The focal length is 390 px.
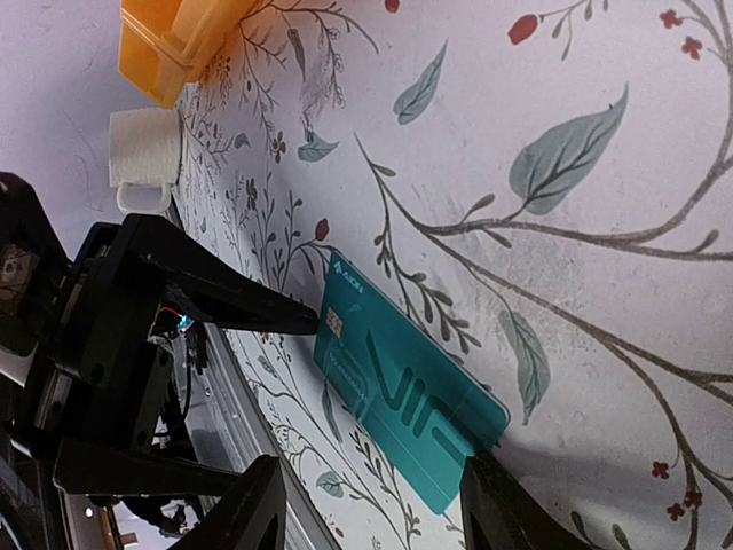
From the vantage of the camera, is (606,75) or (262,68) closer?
(606,75)

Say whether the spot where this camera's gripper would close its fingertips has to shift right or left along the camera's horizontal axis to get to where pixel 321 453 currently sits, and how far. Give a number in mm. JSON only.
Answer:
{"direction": "left", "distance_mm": 24}

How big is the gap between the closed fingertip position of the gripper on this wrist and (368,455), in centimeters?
5.0

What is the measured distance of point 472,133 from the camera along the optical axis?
0.277ft

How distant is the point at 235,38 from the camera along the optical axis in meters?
0.22

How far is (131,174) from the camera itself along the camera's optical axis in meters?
0.37

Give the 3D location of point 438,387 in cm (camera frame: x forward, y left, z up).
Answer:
(10.4, -1.9, -3.2)

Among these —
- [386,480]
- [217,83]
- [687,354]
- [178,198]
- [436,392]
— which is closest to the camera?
[687,354]

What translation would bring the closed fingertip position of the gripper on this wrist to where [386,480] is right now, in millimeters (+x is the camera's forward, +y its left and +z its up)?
(38, -5, -25)

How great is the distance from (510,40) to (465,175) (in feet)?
0.11

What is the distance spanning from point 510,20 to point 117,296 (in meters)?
0.15

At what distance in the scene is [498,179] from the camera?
8.1cm

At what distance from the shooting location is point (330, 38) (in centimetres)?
12.8

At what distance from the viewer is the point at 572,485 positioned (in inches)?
2.78

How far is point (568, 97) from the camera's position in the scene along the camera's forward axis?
0.06 meters

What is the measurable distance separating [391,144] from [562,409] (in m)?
0.08

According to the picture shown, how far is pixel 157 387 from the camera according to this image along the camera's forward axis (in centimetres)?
15.8

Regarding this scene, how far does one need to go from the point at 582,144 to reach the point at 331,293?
0.10 m

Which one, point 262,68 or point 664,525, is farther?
point 262,68

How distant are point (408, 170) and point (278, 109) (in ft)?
0.32

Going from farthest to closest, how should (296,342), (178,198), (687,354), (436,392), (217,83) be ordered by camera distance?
(178,198)
(217,83)
(296,342)
(436,392)
(687,354)

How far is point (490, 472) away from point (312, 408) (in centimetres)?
11.2

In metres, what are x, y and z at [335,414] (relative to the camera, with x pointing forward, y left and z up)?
(0.158, 0.014, -0.060)

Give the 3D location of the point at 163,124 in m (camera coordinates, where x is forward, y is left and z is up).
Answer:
(0.375, 0.230, 0.166)

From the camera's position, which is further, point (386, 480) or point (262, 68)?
point (262, 68)

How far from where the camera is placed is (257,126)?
0.635 feet

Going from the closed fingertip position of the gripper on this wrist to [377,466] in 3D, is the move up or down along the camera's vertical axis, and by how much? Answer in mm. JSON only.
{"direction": "down", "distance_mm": 21}
